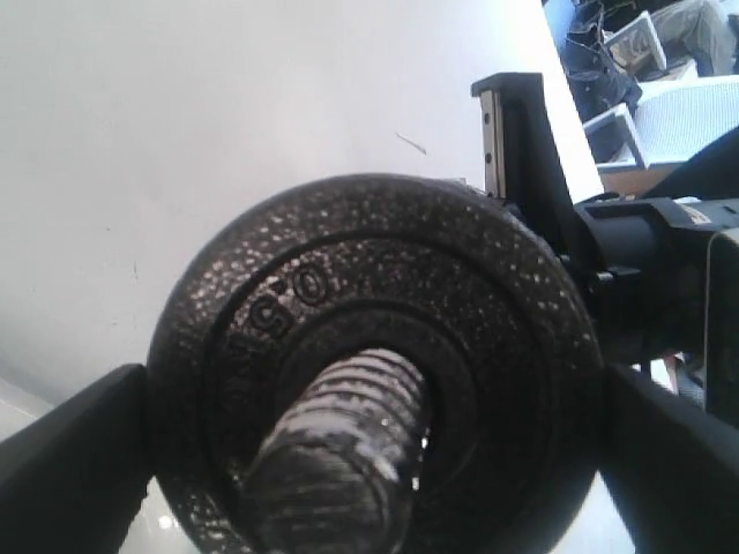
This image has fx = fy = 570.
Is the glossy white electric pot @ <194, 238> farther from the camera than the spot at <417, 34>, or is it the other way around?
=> No glossy white electric pot in view.
Find the plate and give the pixel.
=> <462, 287>
